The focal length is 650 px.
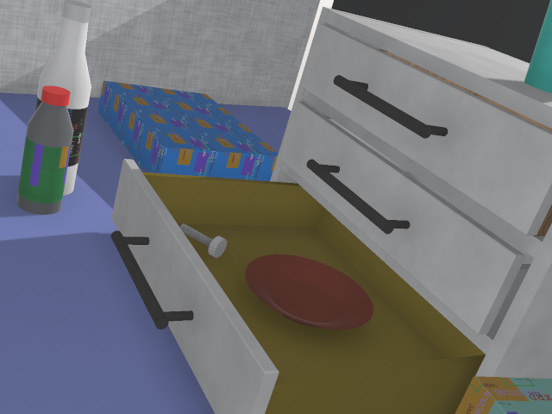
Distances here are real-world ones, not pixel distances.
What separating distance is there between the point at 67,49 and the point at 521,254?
0.533 m

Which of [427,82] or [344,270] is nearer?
[427,82]

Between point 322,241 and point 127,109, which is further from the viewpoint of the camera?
point 127,109

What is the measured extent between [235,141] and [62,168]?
1.089ft

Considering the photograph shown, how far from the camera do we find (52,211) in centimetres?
75.0

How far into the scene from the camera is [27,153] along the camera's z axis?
0.718 metres

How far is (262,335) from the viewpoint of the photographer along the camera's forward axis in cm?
61.7

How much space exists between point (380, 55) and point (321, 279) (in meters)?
0.255

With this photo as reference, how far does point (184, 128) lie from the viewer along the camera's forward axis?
994 mm

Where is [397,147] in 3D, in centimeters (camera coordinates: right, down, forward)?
(11.8, -5.8, 63.3)

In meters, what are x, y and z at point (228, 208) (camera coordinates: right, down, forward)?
(-0.060, 0.002, 0.807)

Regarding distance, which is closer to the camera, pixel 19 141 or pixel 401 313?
pixel 401 313

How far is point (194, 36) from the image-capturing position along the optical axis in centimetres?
128.5

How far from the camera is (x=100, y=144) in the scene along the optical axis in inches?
39.18

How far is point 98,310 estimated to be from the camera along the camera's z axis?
60.8 cm

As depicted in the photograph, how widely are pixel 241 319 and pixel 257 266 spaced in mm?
214

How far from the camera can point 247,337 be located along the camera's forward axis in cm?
47.4
